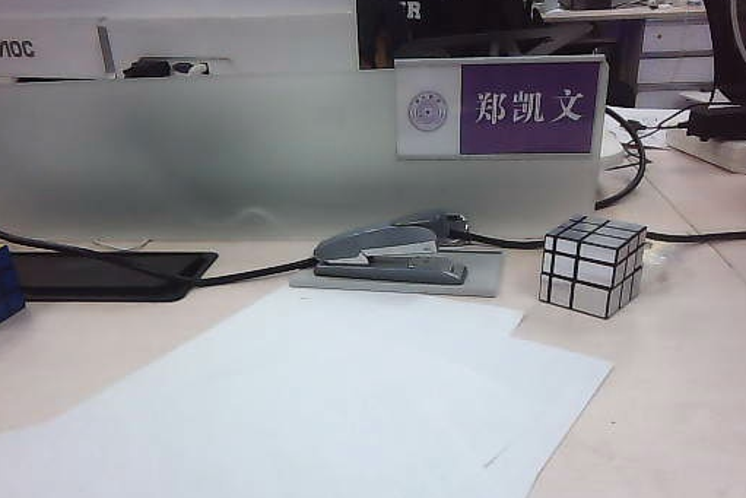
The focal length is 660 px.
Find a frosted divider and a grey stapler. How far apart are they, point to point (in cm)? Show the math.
Frosted divider: at (286, 155), depth ~ 65.2 cm
Grey stapler: at (396, 250), depth ~ 56.7 cm
Gap in the image plane ~ 14.5 cm
Depth gap = 65.2 - 56.7 = 8.5 cm
Distance = sqrt(gap in the image plane**2 + depth gap**2) = sqrt(14.5**2 + 8.5**2) = 16.8 cm
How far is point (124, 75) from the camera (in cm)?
77.1
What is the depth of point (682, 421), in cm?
38.4
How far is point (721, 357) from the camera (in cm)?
44.4
